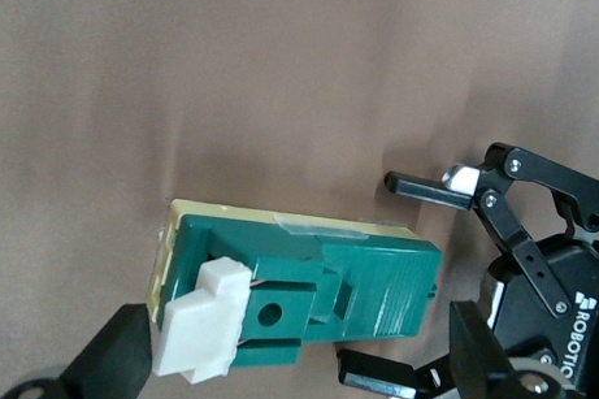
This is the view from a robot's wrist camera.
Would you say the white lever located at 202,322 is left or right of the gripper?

Left, that's it.

